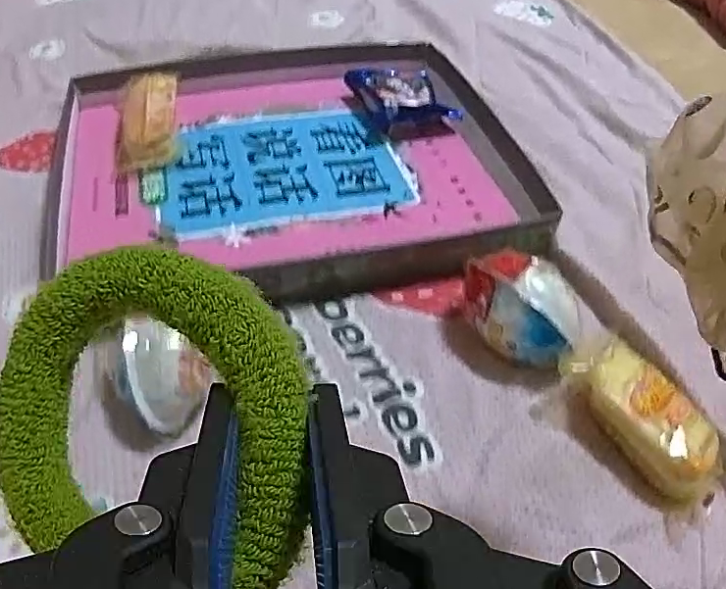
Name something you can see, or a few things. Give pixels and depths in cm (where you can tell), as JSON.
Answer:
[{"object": "blue snack packet", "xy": [397, 93], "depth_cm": 43.4}, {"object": "green fuzzy hair tie", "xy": [132, 388]}, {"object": "yellow wrapped bun", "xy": [647, 425], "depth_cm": 25.7}, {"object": "shallow dark tray", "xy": [524, 186], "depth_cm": 39.8}]

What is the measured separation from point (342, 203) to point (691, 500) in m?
0.274

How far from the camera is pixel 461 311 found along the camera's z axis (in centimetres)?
33.9

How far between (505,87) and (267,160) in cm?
23.5

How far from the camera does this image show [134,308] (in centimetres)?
11.8

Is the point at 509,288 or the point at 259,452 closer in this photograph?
the point at 259,452

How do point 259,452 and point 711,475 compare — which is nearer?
point 259,452

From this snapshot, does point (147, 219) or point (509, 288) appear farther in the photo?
point (147, 219)

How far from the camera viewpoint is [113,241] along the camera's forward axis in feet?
1.136

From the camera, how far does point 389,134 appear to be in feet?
1.456

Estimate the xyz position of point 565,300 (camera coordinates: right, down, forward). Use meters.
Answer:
(0.101, 0.004, 0.292)

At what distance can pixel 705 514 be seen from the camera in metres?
0.255

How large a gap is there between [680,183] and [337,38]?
1.513 feet

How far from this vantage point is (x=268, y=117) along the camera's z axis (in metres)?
0.445

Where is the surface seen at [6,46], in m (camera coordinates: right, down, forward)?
(-0.344, -0.241, 0.481)

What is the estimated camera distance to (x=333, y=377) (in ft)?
0.991

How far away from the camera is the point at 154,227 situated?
0.358 meters
